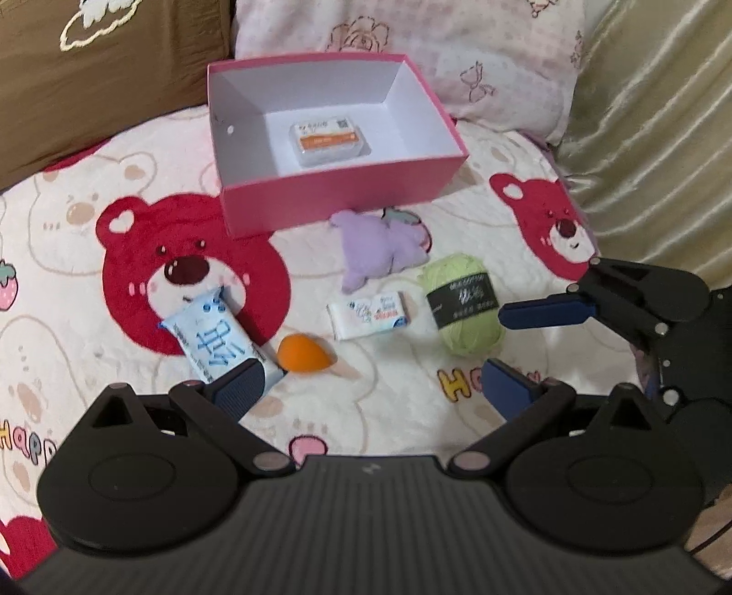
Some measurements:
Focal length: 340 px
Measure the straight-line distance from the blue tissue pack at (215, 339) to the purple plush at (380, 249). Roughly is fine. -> 20 cm
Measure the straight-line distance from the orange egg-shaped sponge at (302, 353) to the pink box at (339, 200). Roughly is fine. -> 18 cm
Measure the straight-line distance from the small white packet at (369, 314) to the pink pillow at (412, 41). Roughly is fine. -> 43 cm
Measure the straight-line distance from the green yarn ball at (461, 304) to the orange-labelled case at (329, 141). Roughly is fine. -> 27 cm
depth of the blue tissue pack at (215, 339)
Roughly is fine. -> 31 cm
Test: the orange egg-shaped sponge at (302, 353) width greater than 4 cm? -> yes
